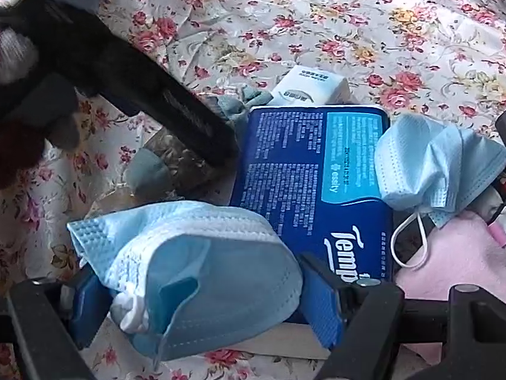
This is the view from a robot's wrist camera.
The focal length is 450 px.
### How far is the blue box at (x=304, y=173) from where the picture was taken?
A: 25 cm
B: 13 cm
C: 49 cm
A: 25 cm

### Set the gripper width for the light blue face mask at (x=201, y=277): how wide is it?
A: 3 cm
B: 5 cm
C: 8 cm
B: 5 cm

